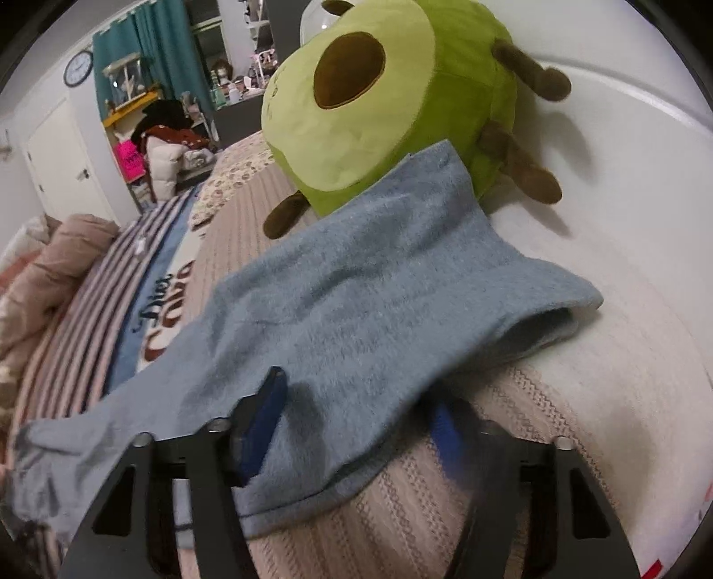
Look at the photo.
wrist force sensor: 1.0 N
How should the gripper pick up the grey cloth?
Pinch a raised fold of the fabric between the fingers and lift slowly so it doesn't drag the bedding along.
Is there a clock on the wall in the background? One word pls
Yes
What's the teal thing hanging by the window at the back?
A curtain
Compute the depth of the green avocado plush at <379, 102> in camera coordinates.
6.8in.
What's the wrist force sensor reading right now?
The wrist force sensor reads 1.0 N.
